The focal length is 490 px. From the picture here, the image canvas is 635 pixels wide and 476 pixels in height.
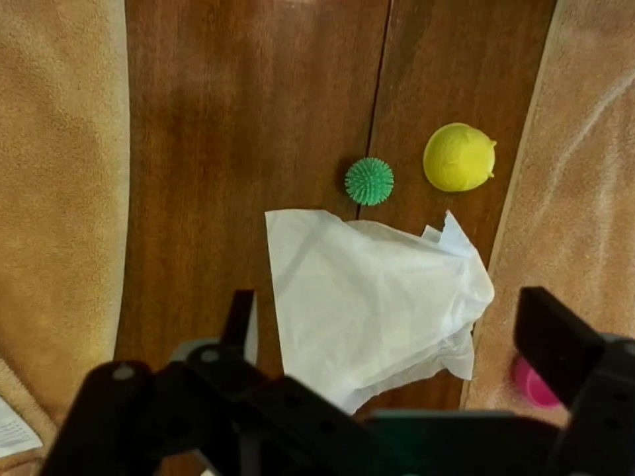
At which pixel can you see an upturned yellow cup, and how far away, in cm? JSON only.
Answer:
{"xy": [459, 157], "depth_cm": 40.2}

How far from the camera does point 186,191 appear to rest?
0.386m

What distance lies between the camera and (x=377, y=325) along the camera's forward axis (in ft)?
1.465

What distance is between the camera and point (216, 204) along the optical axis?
39.4 cm

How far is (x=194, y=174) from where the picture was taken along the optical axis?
384 mm

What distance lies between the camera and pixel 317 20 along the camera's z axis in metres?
0.381

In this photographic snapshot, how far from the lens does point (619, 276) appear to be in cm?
50.9

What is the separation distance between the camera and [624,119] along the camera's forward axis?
1.532 ft

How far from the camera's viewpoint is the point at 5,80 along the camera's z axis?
33.0 cm

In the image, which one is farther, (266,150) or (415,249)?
(415,249)

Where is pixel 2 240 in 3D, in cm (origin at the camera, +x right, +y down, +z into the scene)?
(-23.5, 0.2, 35.3)

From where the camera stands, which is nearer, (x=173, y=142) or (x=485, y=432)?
(x=485, y=432)

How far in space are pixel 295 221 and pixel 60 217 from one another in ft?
0.601

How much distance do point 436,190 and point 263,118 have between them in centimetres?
16.8

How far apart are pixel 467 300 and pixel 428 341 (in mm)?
51

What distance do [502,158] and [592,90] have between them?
0.102 meters

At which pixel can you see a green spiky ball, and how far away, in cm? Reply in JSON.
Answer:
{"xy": [368, 180], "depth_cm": 38.9}

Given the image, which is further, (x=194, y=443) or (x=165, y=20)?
(x=165, y=20)

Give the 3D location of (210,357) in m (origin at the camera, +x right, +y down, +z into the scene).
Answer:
(-0.025, 0.028, 0.113)
